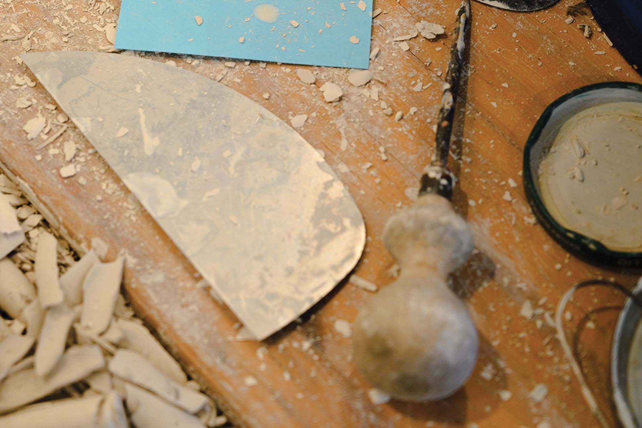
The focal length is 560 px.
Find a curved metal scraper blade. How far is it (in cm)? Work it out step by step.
Position in the image: (214, 180)
Edge pixels: (50, 52), (335, 283)
Size in pixels = sqrt((335 - 50)**2 + (283 - 52)**2) = 367 px
True size ~ 11.4 cm
Distance from the camera = focal length * true size / size in pixels = 560 * 11.4 / 367 = 17.4 cm
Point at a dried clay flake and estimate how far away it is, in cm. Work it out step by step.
Position in the image: (155, 381)
Edge pixels: (113, 356), (202, 407)
Size in pixels = sqrt((202 - 113)**2 + (407 - 356)**2) = 103 px
True size ~ 2.9 cm
Distance from the camera = focal length * true size / size in pixels = 560 * 2.9 / 103 = 15.8 cm
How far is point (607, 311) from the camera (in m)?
0.163
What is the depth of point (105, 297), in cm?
16.6
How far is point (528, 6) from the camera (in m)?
0.202
